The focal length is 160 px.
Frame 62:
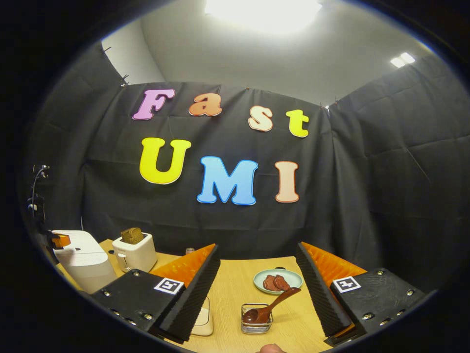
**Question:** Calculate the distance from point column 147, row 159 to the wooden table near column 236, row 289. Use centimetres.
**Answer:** About 92 centimetres.

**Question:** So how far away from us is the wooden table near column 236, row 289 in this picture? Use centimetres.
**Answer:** About 47 centimetres.

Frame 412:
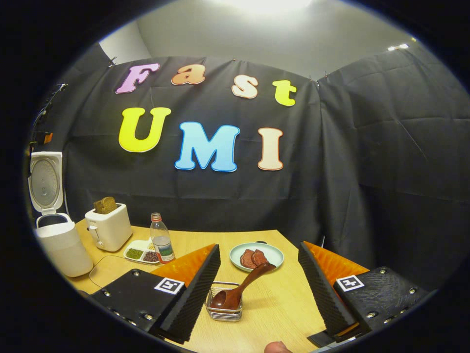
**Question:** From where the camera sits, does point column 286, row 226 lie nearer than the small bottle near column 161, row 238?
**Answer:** No.

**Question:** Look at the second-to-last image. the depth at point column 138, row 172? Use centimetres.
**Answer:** About 87 centimetres.

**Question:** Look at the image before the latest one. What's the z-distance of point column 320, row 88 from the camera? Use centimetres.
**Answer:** About 191 centimetres.

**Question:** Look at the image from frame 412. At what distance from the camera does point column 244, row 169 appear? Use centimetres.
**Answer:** About 89 centimetres.

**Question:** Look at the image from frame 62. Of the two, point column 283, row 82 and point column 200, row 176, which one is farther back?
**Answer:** Point column 283, row 82.

